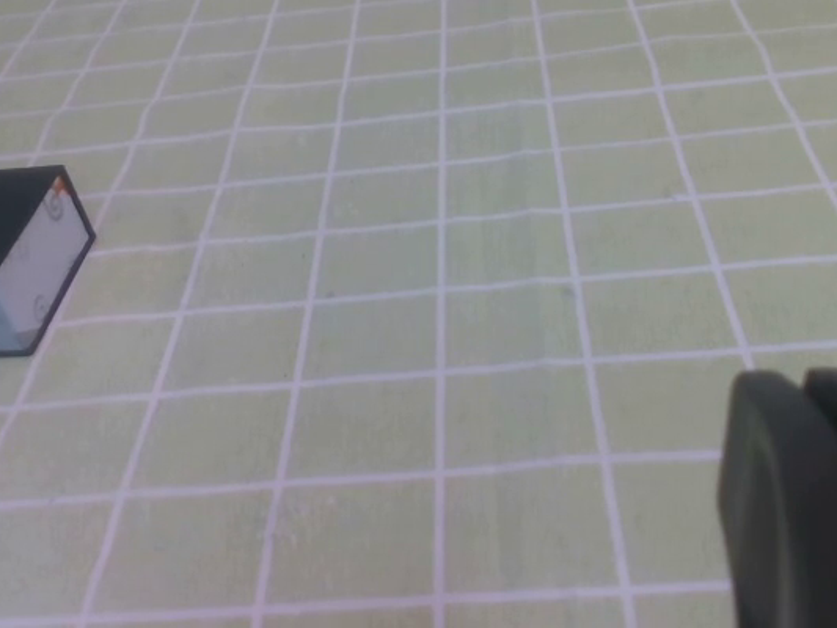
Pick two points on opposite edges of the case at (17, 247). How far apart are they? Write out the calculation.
Real size ≈ 7.6 cm
Edge pixels: (17, 168), (17, 355)
Size in pixels = 355 - 168 = 187 px
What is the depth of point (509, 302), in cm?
35.2
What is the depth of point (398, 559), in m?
0.28
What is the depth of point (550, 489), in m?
0.29
